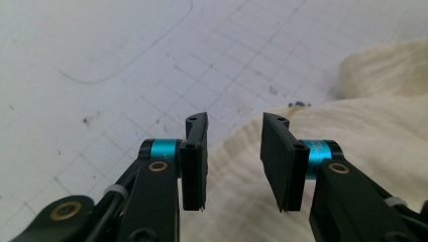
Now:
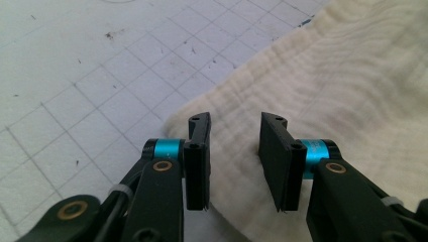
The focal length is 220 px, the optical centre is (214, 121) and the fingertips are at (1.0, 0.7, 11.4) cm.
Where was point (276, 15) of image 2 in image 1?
[240, 83]
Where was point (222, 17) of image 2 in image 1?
[191, 90]
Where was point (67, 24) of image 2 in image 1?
[44, 112]
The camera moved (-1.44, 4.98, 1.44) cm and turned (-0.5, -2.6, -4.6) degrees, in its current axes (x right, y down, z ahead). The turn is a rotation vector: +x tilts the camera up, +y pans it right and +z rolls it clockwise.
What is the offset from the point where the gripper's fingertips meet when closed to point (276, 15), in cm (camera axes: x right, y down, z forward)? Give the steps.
Match in image 1: (240, 83)
Lens distortion: small
Corrected for the turn = (240, 83) rotated by (0.5, 2.6, 4.6) degrees = (253, 83)
Disparity in y = 83 - 15 = 68 px
Pixels from centre = 83 - 121 = -38 px
Depth = (focal length × move down - pixels from centre × move ahead) / disparity = (220 × 4.98 - (-38) × 1.44) / 68 = (1095.6 - (-54.72)) / 68 = 1150.32 / 68 = 16.9 cm
Right of the camera = (x - centre x) × depth / focal length = (276 - 214) × 16.9 / 220 = 4.8 cm
Down from the camera = (y - centre y) × depth / focal length = (15 - 121) × 16.9 / 220 = -8.1 cm
Offset = (right, down, depth) - fingertips = (4.8, -8.1, 16.9) - (1.0, 0.7, 11.4) = (3.8, -8.8, 5.5) cm
If I closed now, would that point be between the fingertips? no
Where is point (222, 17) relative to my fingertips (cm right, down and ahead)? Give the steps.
Match in image 1: (191, 90)
Lens distortion: small
Corrected for the turn = (191, 90) rotated by (0.5, 2.6, 4.6) degrees = (204, 87)
Disparity in y = 87 - 17 = 70 px
Pixels from centre = 87 - 121 = -34 px
Depth = (focal length × move down - pixels from centre × move ahead) / disparity = (220 × 4.98 - (-34) × 1.44) / 70 = (1095.6 - (-48.96)) / 70 = 1144.56 / 70 = 16.4 cm
Right of the camera = (x - centre x) × depth / focal length = (222 - 214) × 16.4 / 220 = 0.6 cm
Down from the camera = (y - centre y) × depth / focal length = (17 - 121) × 16.4 / 220 = -7.8 cm
Offset = (right, down, depth) - fingertips = (0.6, -7.8, 16.4) - (1.0, 0.7, 11.4) = (-0.4, -8.5, 5.0) cm
If I closed now, would that point be between the fingertips? no
